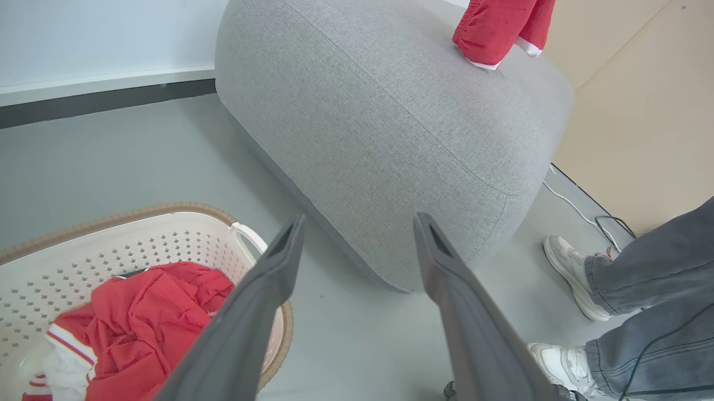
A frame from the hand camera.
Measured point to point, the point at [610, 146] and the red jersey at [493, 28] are 1368 mm apart.
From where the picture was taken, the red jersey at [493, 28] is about 363 mm away.
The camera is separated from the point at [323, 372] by 412 mm.
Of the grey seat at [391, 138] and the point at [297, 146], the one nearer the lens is the grey seat at [391, 138].
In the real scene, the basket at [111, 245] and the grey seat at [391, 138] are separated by 341 mm, point to point.
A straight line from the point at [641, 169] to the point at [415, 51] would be 1518 mm long.
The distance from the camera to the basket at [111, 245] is 288 mm.
